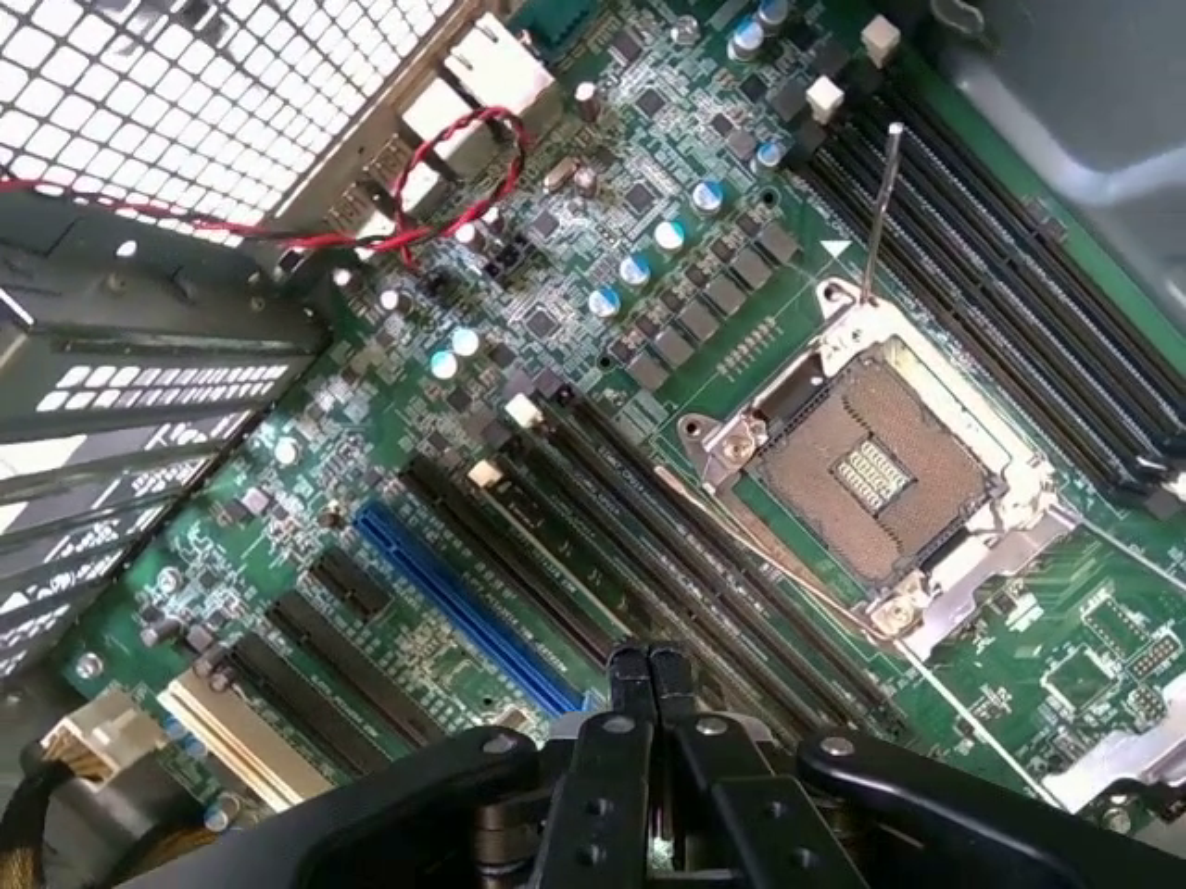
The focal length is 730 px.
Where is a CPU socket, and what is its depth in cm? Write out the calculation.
Pixel: (886, 465)
Edge pixels: (813, 533), (974, 379)
Apparent size = √((974 - 813)² + (533 - 379)²) = 223 px
Physical size ≈ 6.5 cm
Depth = focal length × physical size / apparent size = 730 × 6.5 / 223 = 21.3 cm
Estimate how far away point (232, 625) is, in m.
0.23
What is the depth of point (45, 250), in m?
0.13
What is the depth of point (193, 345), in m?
0.16
